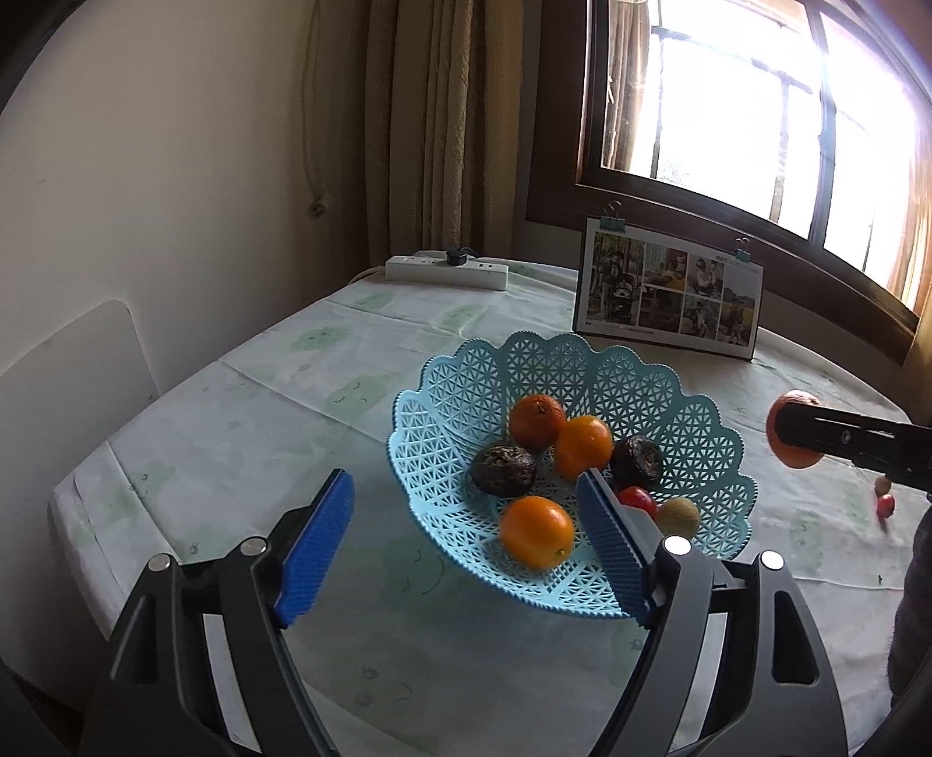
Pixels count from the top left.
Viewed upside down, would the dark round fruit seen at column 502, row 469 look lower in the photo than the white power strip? No
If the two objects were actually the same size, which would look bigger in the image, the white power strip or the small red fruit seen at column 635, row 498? The small red fruit
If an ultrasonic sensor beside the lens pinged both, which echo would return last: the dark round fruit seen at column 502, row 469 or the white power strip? The white power strip
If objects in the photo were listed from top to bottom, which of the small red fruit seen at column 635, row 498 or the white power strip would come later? The small red fruit
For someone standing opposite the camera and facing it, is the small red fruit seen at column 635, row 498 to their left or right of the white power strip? Left
